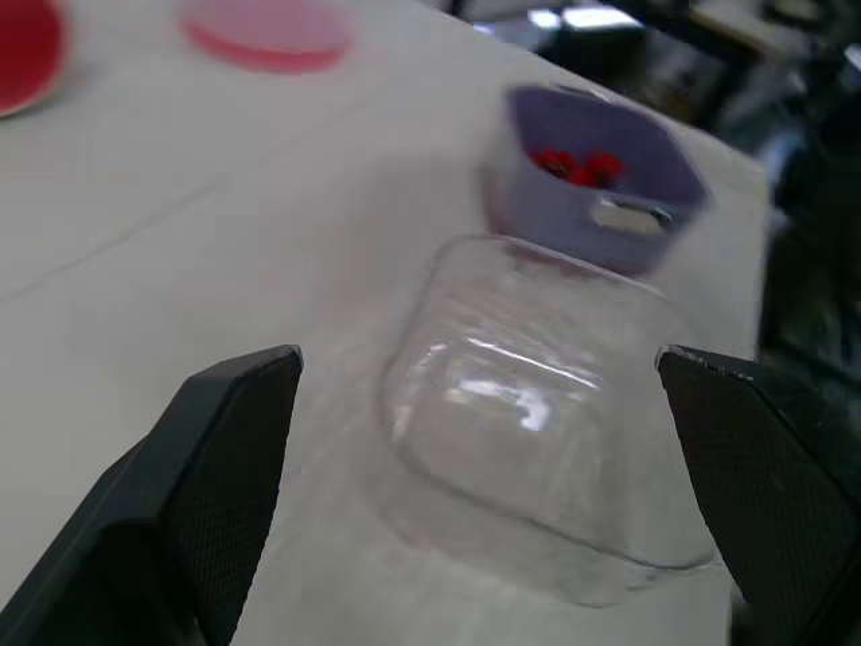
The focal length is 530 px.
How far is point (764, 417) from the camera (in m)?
0.070
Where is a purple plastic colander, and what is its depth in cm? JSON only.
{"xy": [548, 211], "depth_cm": 35.5}
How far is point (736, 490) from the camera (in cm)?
7.5
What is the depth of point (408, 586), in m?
0.223
